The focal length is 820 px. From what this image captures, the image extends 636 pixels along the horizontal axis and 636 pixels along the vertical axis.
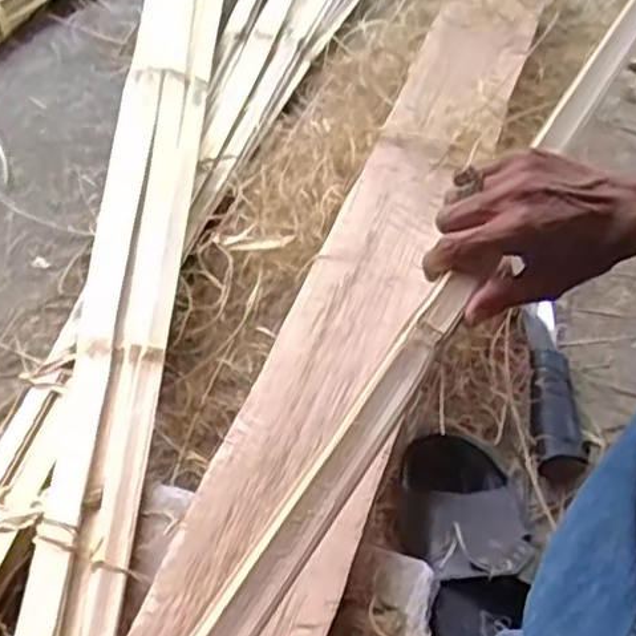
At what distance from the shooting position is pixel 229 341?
829mm

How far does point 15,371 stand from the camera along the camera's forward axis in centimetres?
84.0

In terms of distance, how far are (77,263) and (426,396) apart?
40.9cm

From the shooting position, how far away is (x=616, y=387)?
0.81m

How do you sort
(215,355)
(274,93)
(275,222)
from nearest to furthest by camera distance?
(215,355)
(275,222)
(274,93)

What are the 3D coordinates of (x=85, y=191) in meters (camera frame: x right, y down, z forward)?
(-0.270, -0.146, 0.989)

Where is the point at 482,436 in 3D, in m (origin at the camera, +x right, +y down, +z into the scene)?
(0.157, 0.113, 0.771)

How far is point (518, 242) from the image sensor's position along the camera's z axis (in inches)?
19.43

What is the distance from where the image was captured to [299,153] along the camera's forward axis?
3.258 ft

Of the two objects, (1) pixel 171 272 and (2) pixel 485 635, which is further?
(1) pixel 171 272

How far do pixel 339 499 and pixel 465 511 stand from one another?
0.918 ft

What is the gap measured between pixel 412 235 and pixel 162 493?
0.33 metres

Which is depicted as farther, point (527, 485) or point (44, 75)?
point (44, 75)

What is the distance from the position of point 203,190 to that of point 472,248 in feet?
1.61

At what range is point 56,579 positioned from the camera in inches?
22.91

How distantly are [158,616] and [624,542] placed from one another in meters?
0.31

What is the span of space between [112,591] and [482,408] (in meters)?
0.38

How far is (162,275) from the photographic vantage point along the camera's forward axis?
78.0 cm

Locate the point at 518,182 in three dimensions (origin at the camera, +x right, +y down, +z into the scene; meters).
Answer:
(0.124, -0.084, 0.505)

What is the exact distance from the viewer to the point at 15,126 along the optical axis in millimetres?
1045

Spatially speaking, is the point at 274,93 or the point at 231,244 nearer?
the point at 231,244

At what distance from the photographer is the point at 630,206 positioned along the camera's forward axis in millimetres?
497

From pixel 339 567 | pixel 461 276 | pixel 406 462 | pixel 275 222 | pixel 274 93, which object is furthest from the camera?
pixel 274 93
